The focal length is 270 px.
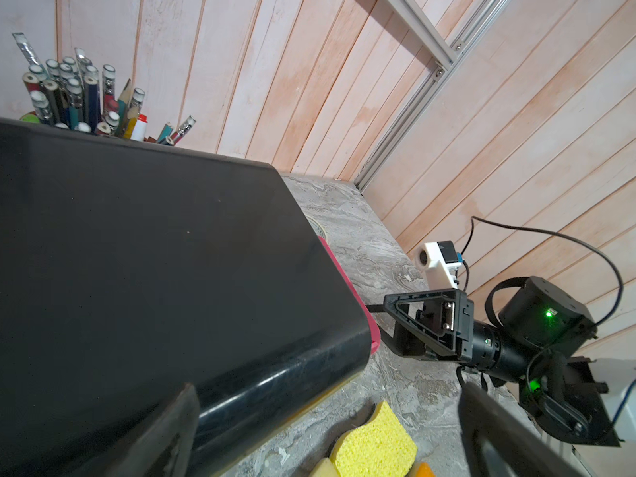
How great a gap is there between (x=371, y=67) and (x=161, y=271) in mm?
613

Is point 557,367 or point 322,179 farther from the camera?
point 322,179

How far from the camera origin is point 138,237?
5.22 inches

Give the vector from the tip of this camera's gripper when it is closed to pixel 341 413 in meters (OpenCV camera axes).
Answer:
(0.026, 0.151, 0.232)

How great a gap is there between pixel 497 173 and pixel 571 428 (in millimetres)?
508

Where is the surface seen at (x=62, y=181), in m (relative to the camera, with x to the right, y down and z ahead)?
(-0.123, -0.026, 0.133)

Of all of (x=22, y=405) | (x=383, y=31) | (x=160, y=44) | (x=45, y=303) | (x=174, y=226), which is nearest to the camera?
(x=22, y=405)

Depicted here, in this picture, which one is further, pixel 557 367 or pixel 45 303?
pixel 557 367

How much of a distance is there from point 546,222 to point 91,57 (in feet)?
2.716

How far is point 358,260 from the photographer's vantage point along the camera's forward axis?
0.556 m

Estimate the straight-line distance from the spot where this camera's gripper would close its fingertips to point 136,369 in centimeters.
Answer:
6.7

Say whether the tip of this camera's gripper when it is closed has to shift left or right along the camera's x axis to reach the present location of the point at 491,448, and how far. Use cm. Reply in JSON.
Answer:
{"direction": "right", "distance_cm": 4.7}

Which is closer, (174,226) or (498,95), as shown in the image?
(174,226)

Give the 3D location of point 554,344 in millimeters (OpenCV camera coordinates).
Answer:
(253, 107, 275)

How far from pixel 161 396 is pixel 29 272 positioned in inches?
2.58

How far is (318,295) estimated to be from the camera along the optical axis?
16.8 cm

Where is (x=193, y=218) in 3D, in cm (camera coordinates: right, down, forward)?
(-7.2, -1.1, 15.9)

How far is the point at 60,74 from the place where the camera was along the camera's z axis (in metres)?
0.181

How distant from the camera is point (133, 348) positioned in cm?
9.9

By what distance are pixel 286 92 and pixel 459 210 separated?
0.494 metres

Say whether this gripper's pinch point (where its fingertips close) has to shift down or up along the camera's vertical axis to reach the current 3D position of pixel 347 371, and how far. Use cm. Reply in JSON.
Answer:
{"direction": "down", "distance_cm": 1.8}

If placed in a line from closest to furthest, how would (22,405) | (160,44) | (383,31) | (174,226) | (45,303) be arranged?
(22,405)
(45,303)
(174,226)
(160,44)
(383,31)

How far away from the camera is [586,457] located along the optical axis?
0.535 metres

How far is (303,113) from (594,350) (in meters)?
0.755

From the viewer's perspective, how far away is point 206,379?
103mm

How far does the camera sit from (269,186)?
0.221 meters

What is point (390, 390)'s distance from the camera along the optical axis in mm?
387
